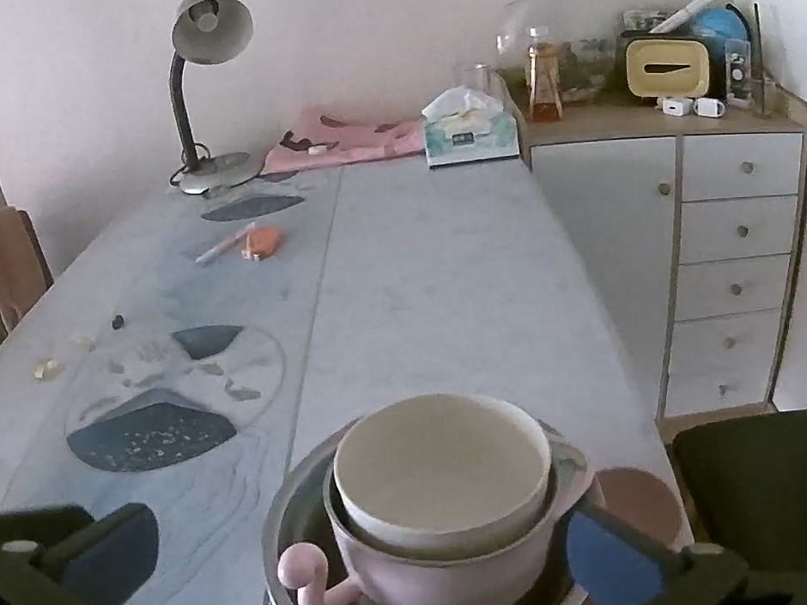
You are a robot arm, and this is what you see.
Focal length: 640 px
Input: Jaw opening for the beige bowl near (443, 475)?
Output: 10.7 cm or so.
